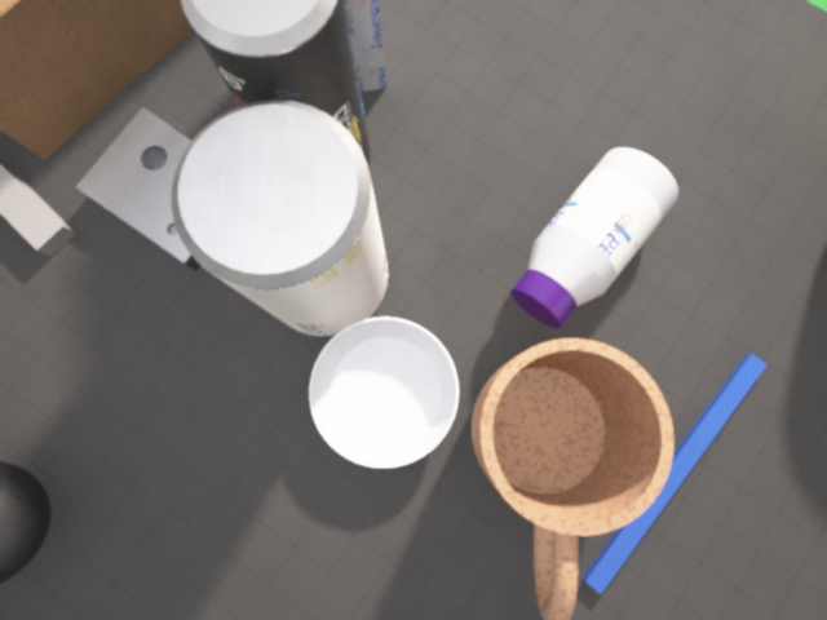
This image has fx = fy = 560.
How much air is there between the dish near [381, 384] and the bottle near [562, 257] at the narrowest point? 4.4 cm.
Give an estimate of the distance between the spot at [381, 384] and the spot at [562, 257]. 10.9 cm.
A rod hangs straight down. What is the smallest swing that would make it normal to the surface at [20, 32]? 90°.
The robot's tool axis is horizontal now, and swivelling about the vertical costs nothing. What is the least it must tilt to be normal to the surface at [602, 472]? 4°.
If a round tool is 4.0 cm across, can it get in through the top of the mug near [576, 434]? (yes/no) Yes.
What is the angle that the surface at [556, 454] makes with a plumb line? 90°.
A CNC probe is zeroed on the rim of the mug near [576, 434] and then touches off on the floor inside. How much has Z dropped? 6.2 cm.
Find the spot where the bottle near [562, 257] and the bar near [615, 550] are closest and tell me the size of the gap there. 8.0 cm.
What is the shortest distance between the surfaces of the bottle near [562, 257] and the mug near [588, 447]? 1.2 cm.
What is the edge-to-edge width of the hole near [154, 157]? 1.4 cm.
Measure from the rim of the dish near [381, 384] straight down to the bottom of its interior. 1.7 cm.
